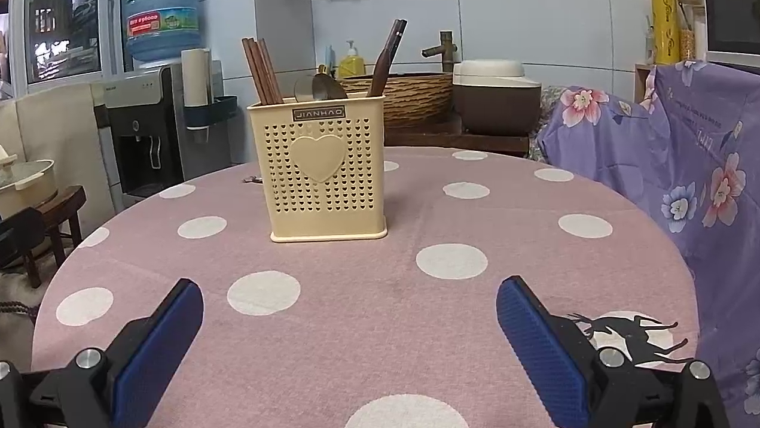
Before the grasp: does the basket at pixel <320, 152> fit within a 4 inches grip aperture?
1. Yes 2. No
2. No
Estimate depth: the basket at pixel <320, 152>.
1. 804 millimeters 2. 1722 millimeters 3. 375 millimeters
3. 375 millimeters
